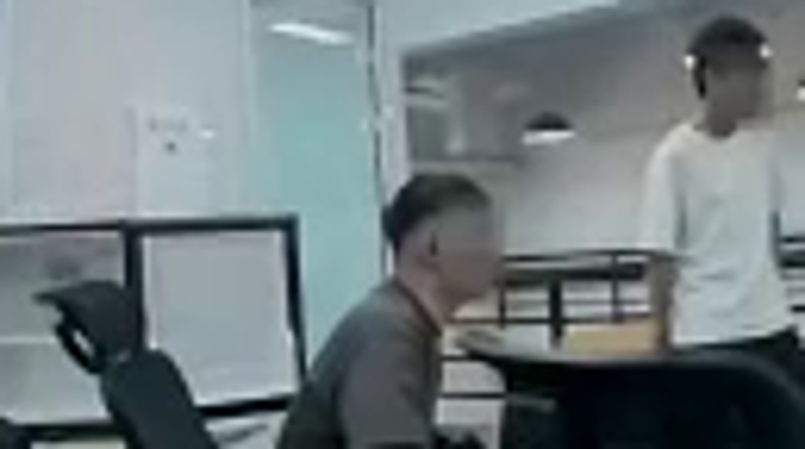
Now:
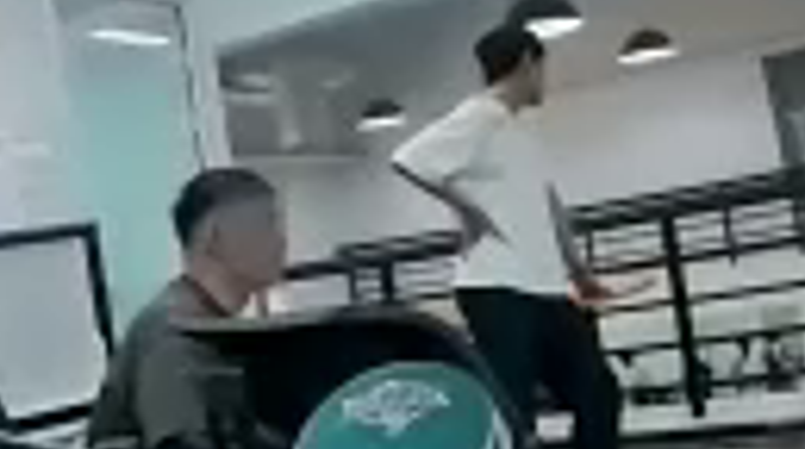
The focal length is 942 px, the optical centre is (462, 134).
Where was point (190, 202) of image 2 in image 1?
[404, 206]
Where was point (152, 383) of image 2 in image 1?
[362, 387]
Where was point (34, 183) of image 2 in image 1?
[219, 170]
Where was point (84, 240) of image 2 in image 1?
[282, 232]
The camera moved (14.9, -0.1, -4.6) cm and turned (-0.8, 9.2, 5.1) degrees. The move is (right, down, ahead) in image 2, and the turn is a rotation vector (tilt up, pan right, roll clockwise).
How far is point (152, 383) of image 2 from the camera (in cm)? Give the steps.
Same point in image 1: (362, 387)
Lens distortion: too large to triangulate
Depth: about 150.8 cm
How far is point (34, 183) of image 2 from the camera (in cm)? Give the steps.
Same point in image 1: (219, 170)
Lens distortion: too large to triangulate
Depth: about 339.8 cm
